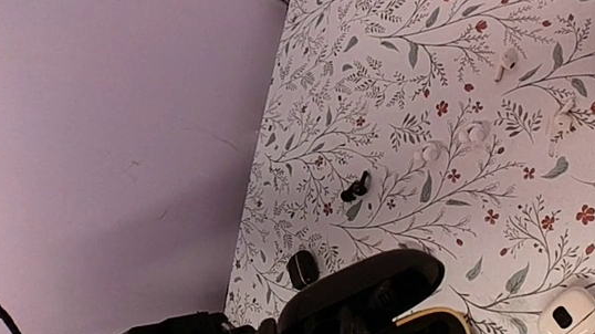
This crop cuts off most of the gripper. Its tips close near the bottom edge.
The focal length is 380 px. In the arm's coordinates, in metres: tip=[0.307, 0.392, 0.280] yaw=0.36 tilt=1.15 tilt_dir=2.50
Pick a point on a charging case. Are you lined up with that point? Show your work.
Charging case: at (573, 317)
Spot straight below the gripper: (317, 331)
Error right in the picture ≈ 0.013 m
Error up in the picture ≈ -0.028 m, ignoring height (the point only appears above the landing spot because of the viewpoint)
Picture right, in the arm's axes = (cos(yaw), sin(yaw)) = (cos(0.36), sin(0.36)) = (0.936, 0.352)
Picture up, in the arm's axes = (-sin(yaw), cos(yaw)) = (-0.352, 0.936)
Move = error right × picture right + error up × picture up = 0.013 × (0.936, 0.352) + (-0.028) × (-0.352, 0.936) = (0.022, -0.022) m
New position = tip + move = (0.307, 0.392) + (0.022, -0.022) = (0.329, 0.370) m
Distance to move = √(0.022² + (-0.022)²) = 0.031 m
Lined up (within 0.02 m)? 0.031 ≥ 0.02, so no
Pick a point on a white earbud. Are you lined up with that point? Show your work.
White earbud: at (509, 59)
Spot straight below the gripper: (317, 331)
Error right in the picture ≈ 0.001 m
Error up in the picture ≈ 0.220 m
Picture right, in the arm's axes = (cos(yaw), sin(yaw)) = (cos(0.36), sin(0.36)) = (0.936, 0.352)
Picture up, in the arm's axes = (-sin(yaw), cos(yaw)) = (-0.352, 0.936)
Move = error right × picture right + error up × picture up = 0.001 × (0.936, 0.352) + 0.220 × (-0.352, 0.936) = (-0.077, 0.206) m
New position = tip + move = (0.307, 0.392) + (-0.077, 0.206) = (0.230, 0.598) m
Distance to move = √((-0.077)² + 0.206²) = 0.220 m
Lined up (within 0.02 m)? 0.220 ≥ 0.02, so no
